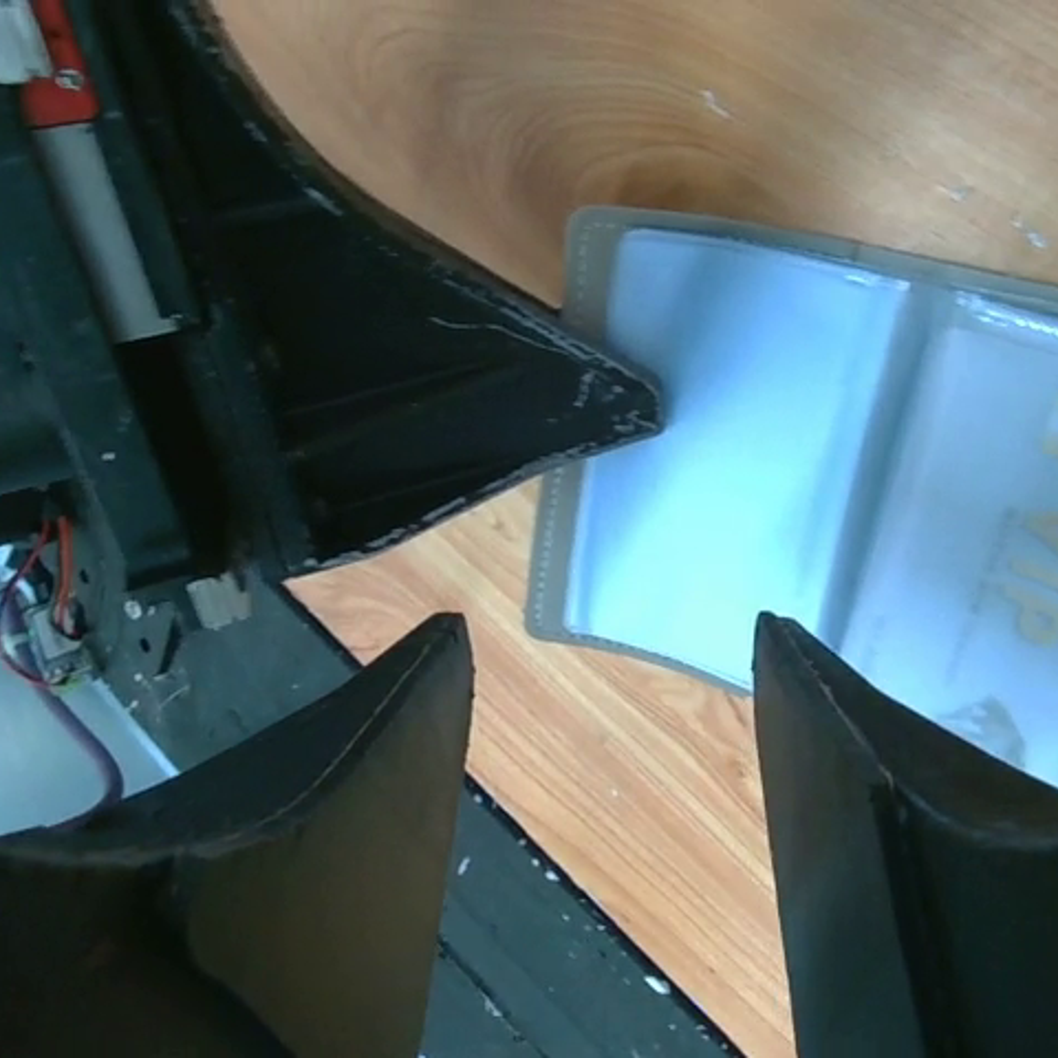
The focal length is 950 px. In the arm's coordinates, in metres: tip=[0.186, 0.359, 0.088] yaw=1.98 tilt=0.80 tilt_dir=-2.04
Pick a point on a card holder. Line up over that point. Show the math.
Card holder: pixel (876, 417)
Spot straight below the gripper: (757, 530)
Error right in the picture ≈ 0.025 m
Error up in the picture ≈ 0.026 m
Picture right, in the arm's axes = (cos(yaw), sin(yaw)) = (cos(1.98), sin(1.98)) = (-0.398, 0.917)
Picture up, in the arm's axes = (-sin(yaw), cos(yaw)) = (-0.917, -0.398)
Move = error right · picture right + error up · picture up = 0.025 · (-0.398, 0.917) + 0.026 · (-0.917, -0.398) = (-0.034, 0.013) m
Goal = tip + move = (0.186, 0.359) + (-0.034, 0.013) = (0.152, 0.372) m
Length of the move = √((-0.034)² + 0.013²) = 0.036 m
Already lined up (within 0.02 m)? 0.036 ≥ 0.02, so no
